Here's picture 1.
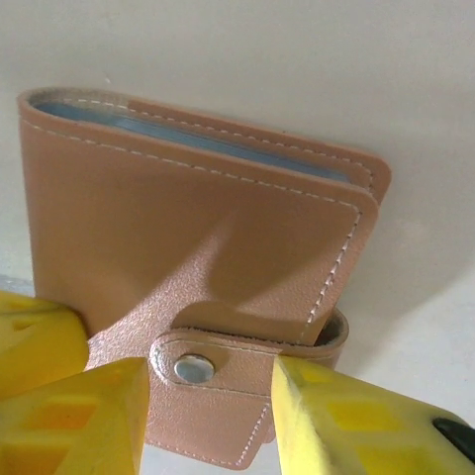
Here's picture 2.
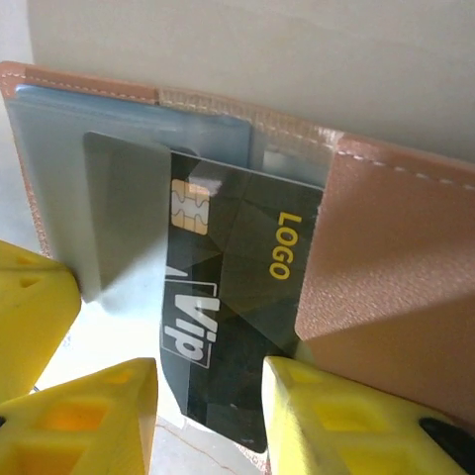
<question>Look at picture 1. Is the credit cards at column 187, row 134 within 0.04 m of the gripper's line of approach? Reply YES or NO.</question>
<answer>NO</answer>
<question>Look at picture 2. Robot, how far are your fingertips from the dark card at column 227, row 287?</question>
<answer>About 0.025 m straight-line.</answer>
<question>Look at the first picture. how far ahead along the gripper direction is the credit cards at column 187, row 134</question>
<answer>Looks like 0.018 m.</answer>
